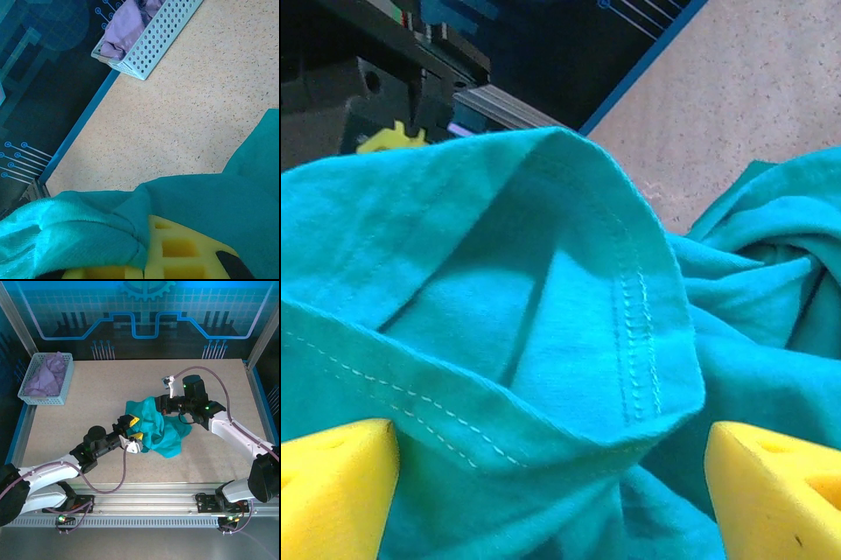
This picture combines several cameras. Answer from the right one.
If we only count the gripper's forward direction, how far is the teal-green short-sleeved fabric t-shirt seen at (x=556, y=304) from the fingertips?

0.027 metres

